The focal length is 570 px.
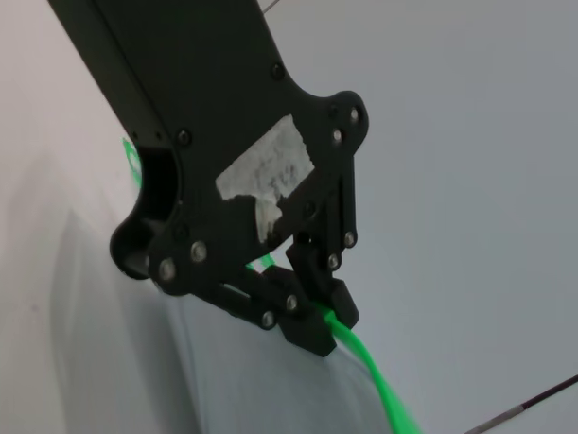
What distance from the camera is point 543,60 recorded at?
1.557ft

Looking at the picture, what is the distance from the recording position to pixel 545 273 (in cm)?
41.1

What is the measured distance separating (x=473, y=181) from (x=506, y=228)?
0.157 ft

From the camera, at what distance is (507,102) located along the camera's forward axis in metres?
0.47

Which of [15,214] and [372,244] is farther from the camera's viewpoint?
[372,244]

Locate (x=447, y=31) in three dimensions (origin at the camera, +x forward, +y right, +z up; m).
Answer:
(0.529, 0.145, 0.170)

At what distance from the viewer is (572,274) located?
1.323 ft

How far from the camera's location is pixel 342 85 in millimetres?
555

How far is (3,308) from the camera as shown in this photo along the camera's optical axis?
0.992ft

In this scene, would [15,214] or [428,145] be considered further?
[428,145]

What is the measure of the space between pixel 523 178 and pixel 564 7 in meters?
0.16

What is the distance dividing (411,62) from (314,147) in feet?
1.46

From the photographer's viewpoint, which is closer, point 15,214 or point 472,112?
point 15,214

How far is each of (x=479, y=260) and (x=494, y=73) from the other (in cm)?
16.7

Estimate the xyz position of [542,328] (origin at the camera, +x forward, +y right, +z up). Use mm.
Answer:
(400, 176, -77)

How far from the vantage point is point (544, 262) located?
414 millimetres

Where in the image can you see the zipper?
(379, 389)

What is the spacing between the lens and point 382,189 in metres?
0.49
